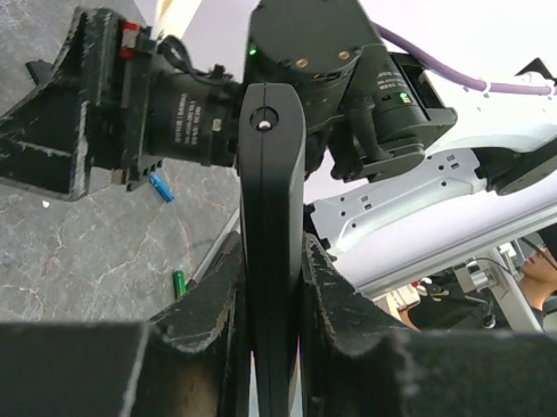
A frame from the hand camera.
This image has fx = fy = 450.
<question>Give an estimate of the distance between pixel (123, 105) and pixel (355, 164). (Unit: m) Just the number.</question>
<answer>0.142</answer>
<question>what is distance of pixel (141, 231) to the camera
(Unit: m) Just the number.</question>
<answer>0.470</answer>
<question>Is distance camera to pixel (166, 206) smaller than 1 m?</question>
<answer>yes</answer>
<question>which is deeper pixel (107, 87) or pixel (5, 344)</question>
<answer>pixel (107, 87)</answer>
